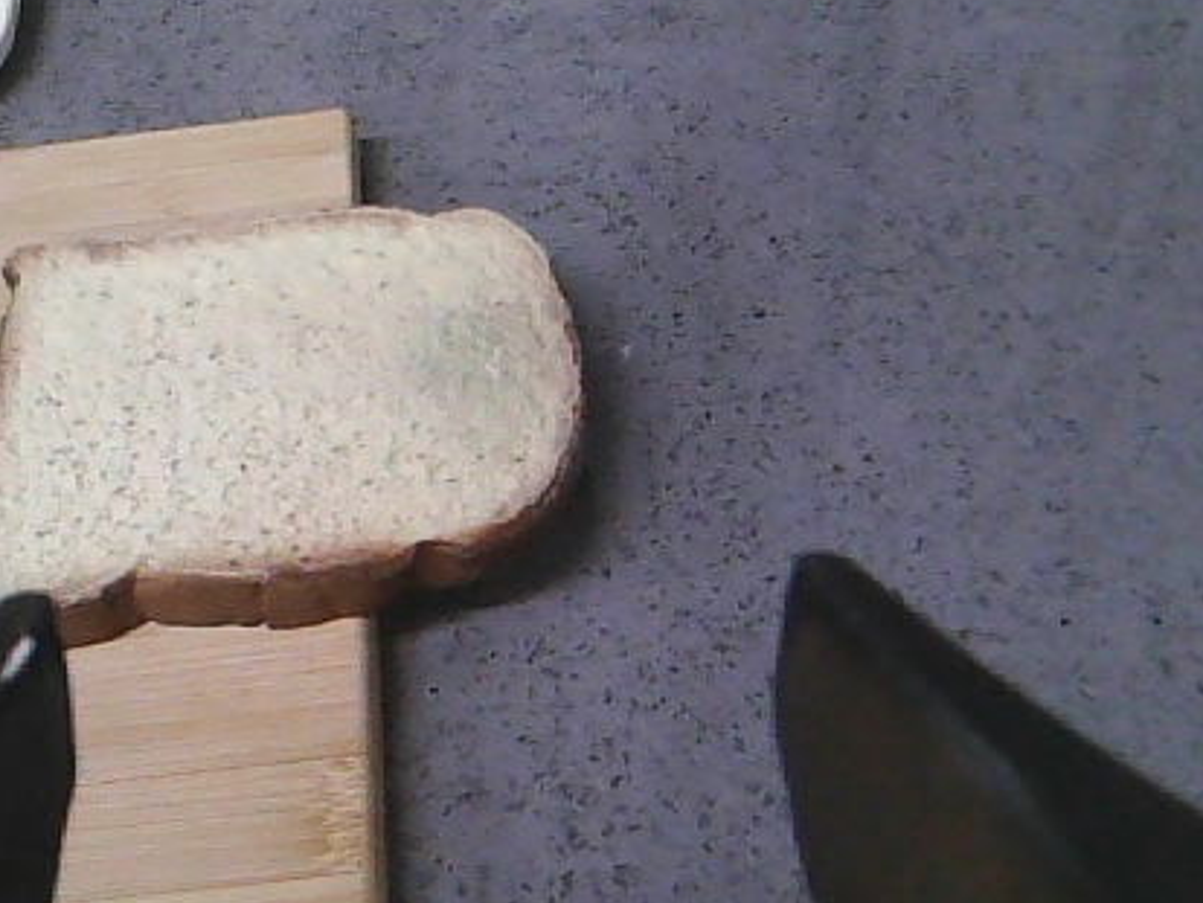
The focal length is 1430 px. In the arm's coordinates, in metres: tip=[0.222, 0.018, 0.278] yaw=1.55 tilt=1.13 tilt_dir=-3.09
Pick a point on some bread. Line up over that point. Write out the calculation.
Bread: pixel (283, 419)
Spot straight below the gripper: below the image
Offset right in the image ≈ -0.055 m
Offset up in the image ≈ 0.143 m
Image right, in the arm's axes = (cos(yaw), sin(yaw)) = (cos(1.55), sin(1.55)) = (0.021, 1.000)
Image up, in the arm's axes = (-sin(yaw), cos(yaw)) = (-1.000, 0.021)
Move = offset right × image right + offset up × image up = -0.055 × (0.021, 1.000) + 0.143 × (-1.000, 0.021) = (-0.144, -0.052) m
Goal = tip + move = (0.222, 0.018) + (-0.144, -0.052) = (0.078, -0.034) m
Length of the move = √((-0.144)² + (-0.052)²) = 0.153 m
Lined up before moving (within 0.02 m)? 0.153 ≥ 0.02, so no
